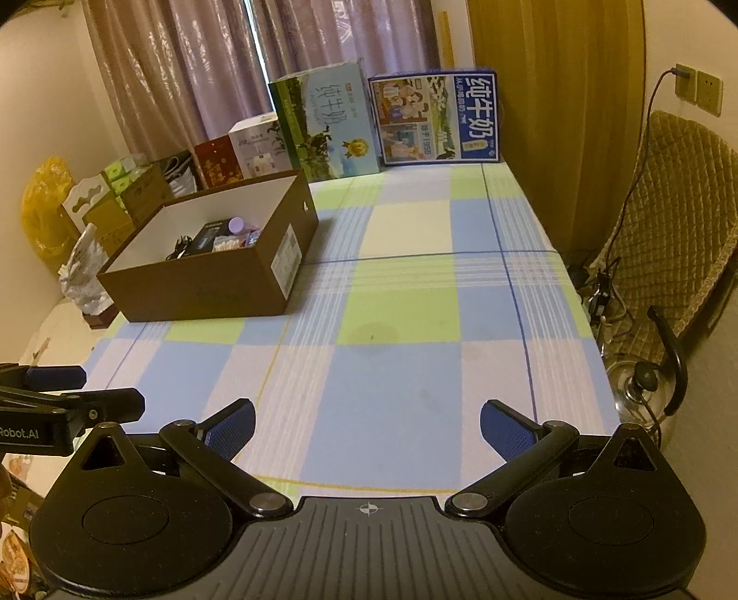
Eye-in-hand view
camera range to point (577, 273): 75.9cm
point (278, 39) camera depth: 115.3cm
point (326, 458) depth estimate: 30.9cm
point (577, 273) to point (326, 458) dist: 76.5cm
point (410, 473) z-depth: 28.6cm
